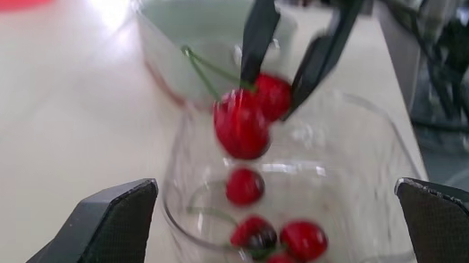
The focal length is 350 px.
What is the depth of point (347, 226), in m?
0.268
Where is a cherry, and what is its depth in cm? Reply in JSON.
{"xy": [305, 239], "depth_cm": 22.8}
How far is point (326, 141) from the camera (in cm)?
34.3
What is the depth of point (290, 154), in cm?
32.5
